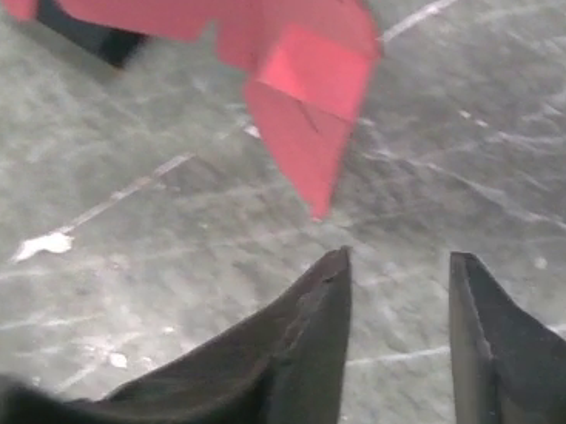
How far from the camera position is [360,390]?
0.337 m

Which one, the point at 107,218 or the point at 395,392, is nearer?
the point at 395,392

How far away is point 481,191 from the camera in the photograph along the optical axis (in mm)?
348

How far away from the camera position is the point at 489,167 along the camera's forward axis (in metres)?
0.350

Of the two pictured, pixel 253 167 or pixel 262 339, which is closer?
pixel 262 339

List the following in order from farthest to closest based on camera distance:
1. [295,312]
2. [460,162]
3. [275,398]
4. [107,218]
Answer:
[107,218] → [460,162] → [295,312] → [275,398]

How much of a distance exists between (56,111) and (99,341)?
0.146 m

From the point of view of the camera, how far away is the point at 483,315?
0.100m

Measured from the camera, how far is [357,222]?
0.363 meters

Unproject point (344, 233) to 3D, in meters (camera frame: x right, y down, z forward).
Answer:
(0.034, 0.012, 0.363)

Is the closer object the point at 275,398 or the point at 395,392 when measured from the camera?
the point at 275,398

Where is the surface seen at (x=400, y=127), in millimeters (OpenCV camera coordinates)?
(66, -48, 373)

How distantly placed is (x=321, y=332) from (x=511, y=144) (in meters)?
0.272

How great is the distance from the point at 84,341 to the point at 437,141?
21.8cm

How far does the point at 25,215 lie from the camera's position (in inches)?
16.69

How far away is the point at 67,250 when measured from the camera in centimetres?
40.9

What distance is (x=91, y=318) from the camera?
15.43 inches

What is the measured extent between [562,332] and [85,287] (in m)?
0.257

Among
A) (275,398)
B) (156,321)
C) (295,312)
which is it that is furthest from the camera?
(156,321)

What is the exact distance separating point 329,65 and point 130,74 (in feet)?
0.859

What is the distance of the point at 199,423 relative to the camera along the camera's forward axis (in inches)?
2.18

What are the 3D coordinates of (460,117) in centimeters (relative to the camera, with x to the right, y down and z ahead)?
(9.9, -5.3, 36.3)

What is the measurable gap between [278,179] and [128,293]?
101 mm
